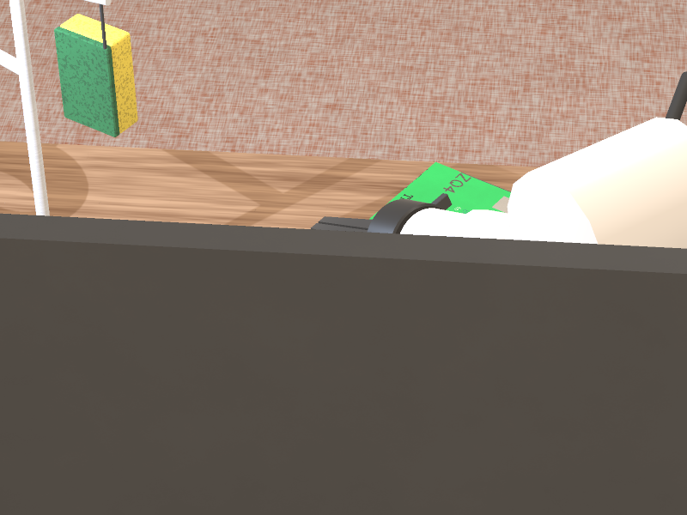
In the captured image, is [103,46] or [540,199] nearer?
[540,199]

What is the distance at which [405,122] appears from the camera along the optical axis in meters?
3.338

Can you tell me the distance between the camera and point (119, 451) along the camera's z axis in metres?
1.170

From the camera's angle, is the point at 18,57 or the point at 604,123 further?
the point at 604,123

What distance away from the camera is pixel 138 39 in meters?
3.532

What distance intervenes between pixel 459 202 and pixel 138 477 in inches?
36.24

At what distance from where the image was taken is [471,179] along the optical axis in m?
2.087

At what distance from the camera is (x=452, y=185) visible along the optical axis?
6.824 feet

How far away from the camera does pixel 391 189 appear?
6.936 ft

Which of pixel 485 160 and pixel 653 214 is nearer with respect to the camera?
pixel 653 214

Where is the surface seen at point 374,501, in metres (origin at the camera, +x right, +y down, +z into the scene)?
(0.017, 0.130, 1.173)

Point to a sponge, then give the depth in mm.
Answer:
(96, 75), 1750 mm

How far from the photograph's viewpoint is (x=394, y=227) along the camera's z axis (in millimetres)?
1490

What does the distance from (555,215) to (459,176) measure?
860mm

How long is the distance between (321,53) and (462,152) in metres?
0.347

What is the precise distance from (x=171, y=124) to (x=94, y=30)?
159.5 centimetres

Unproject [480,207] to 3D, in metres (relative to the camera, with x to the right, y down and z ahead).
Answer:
(0.128, -0.047, 2.053)

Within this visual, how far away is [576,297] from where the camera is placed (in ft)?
3.523
